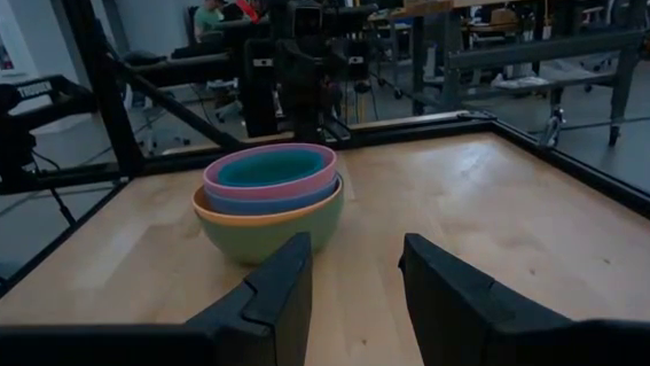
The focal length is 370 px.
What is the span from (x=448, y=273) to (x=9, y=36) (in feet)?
19.530

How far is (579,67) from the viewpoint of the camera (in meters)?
2.879

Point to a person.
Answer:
(217, 6)

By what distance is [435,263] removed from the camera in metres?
0.084

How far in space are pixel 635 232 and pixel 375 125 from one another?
1.742 ft

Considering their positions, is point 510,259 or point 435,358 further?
point 510,259

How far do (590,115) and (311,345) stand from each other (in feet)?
12.727

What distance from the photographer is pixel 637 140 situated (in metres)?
2.722

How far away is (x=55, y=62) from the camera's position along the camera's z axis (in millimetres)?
4811

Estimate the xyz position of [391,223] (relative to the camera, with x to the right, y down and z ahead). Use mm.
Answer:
(82, 50, 465)

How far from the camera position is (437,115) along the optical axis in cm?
86.2

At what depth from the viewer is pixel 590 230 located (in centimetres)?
40.4

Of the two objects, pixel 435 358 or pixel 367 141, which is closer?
pixel 435 358

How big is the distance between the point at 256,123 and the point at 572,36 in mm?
2451

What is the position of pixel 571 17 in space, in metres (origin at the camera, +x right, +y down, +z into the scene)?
(1.647, -1.104, 2.520)

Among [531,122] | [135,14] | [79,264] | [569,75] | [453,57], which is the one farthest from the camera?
[135,14]

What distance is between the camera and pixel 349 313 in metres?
0.330

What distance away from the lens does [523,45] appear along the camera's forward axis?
7.903 ft
